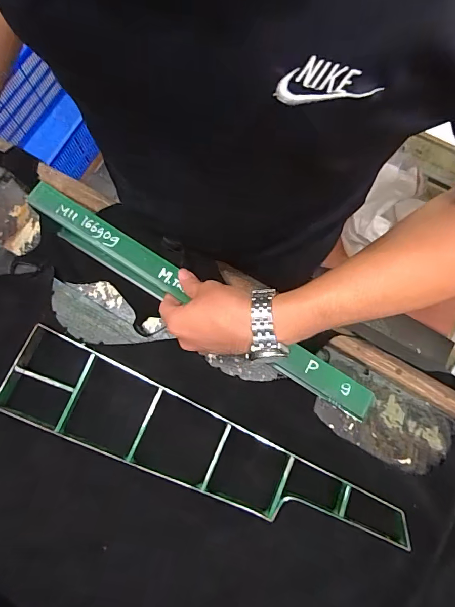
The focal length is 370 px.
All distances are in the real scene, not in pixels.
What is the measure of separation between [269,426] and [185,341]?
0.612 feet

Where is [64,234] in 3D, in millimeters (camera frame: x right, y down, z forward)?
(-234, -99, 525)

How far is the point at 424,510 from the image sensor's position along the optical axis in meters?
0.451

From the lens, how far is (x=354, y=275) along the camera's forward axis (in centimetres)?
32.1

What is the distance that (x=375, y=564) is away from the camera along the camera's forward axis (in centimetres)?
43.1

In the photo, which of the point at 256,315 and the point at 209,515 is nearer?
the point at 256,315

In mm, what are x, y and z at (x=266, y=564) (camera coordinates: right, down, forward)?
(43, 286, 424)

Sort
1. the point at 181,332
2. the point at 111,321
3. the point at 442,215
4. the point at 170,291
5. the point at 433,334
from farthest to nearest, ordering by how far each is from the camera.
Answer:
the point at 433,334 → the point at 111,321 → the point at 170,291 → the point at 181,332 → the point at 442,215

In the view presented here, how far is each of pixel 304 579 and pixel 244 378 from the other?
0.226 metres

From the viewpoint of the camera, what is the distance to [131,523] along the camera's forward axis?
442 mm

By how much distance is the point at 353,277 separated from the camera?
32.0 cm

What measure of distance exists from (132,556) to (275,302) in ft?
1.101

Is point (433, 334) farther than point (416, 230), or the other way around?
point (433, 334)

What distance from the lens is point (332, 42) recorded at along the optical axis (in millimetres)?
159

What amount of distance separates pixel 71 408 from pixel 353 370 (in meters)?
0.357

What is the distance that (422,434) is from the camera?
0.491 metres

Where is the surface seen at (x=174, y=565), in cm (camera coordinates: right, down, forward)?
(-5.9, 29.3, 42.9)

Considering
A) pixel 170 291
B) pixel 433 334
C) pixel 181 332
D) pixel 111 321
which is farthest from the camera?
pixel 433 334

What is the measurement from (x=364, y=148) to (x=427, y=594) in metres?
0.473

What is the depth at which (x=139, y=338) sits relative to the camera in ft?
1.586

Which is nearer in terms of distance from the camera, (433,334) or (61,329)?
(61,329)

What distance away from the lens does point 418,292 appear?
1.020ft

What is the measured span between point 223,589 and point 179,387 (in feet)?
0.717
